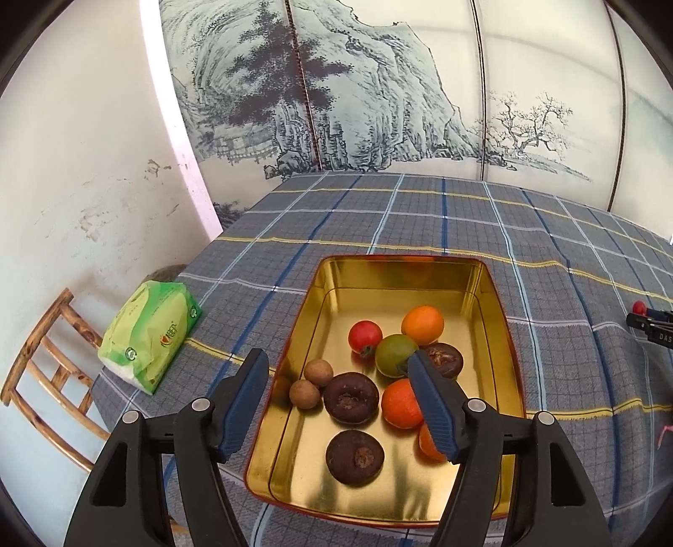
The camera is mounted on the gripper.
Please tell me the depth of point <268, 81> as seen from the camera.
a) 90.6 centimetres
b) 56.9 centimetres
b
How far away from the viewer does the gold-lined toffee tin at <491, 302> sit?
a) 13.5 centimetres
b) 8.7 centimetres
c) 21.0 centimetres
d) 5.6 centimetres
c
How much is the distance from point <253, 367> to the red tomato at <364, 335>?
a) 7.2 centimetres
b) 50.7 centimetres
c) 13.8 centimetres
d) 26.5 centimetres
c
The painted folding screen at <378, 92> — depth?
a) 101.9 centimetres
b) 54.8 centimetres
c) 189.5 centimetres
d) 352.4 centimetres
b
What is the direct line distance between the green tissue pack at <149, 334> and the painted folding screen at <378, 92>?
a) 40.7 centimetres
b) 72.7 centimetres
b
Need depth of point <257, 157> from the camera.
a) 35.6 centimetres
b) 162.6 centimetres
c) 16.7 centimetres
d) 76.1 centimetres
d
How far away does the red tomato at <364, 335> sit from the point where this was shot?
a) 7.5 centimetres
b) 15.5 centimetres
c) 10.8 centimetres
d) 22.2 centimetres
d
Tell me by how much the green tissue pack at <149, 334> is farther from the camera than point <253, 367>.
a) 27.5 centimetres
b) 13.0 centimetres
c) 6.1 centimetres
b
